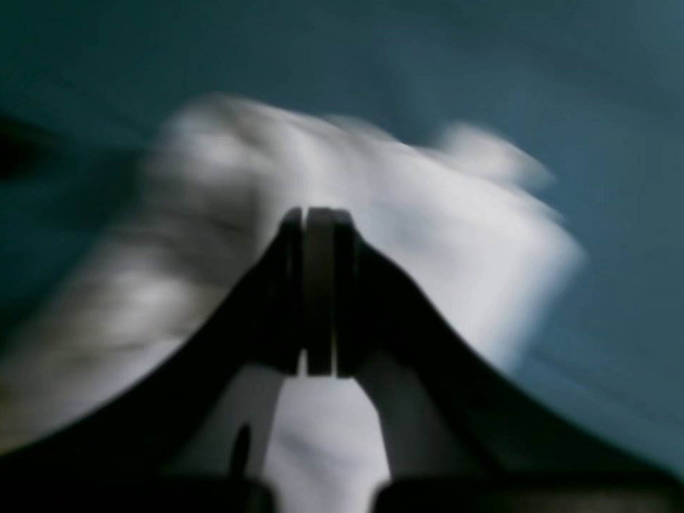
1. how far away is the spot at [650, 431] from the camera in this shot
approx. 9.0 inches
2. Is the spot at [141, 87] less than 20 inches out from the lens? Write 1 for yes and 0 for no.
1
3. From where this photo was taken, how far away is the spot at [84, 220]?
approx. 10.0 inches
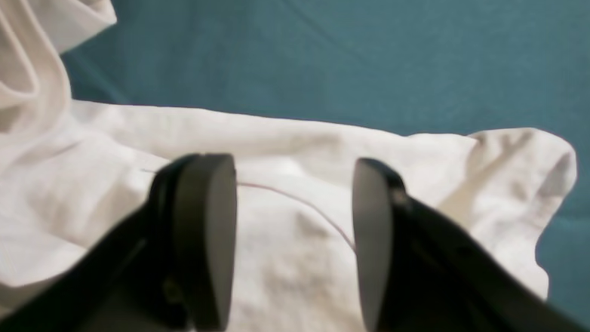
4. how far away is the spot at [232, 106] from the camera in this shot
approx. 9.8 inches
5. Is the spot at [172, 154] less than 5 inches out from the lens? Write 1 for yes and 0 for no.
0
6. From where this photo was taken, how far away is the spot at [263, 124]?
approx. 9.4 inches
